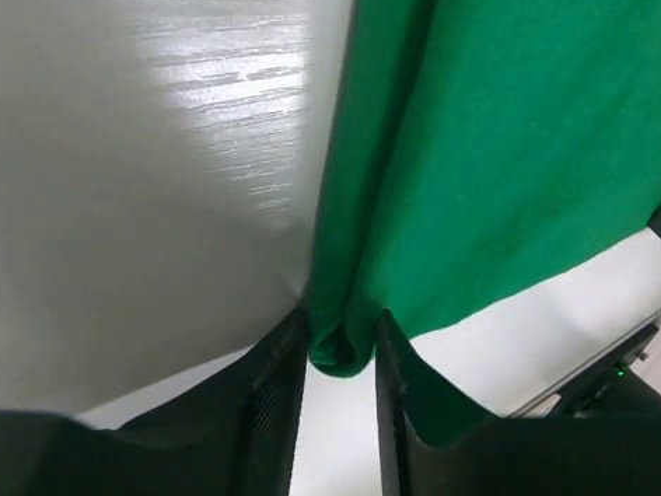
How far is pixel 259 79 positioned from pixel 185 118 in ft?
0.05

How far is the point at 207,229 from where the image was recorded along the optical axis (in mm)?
110

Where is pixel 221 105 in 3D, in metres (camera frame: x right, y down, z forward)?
(-0.018, -0.024, 0.095)

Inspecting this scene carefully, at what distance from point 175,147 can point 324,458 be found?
17.0cm

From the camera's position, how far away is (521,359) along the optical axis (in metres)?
0.33

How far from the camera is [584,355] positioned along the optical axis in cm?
44.4

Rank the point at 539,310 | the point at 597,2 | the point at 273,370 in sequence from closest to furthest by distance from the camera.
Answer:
the point at 273,370 → the point at 597,2 → the point at 539,310

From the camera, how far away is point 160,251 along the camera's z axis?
10.7 cm

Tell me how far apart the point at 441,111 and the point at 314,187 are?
31 mm

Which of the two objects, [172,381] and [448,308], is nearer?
[172,381]

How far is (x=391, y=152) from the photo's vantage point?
0.391 feet

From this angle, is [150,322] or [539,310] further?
[539,310]

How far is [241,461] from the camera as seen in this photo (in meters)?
0.07

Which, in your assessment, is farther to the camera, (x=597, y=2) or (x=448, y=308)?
(x=448, y=308)

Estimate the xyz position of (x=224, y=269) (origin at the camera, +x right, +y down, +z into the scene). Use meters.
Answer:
(-0.023, 0.005, 0.120)

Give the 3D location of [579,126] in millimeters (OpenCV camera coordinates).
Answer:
(71, -35, 154)

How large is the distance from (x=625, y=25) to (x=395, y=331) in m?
0.10

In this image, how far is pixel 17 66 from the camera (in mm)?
73

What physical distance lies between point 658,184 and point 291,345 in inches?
6.97

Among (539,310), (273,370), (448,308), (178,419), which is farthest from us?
(539,310)

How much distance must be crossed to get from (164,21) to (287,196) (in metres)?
0.05

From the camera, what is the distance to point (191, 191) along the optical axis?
0.10 m

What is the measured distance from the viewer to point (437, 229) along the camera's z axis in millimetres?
141
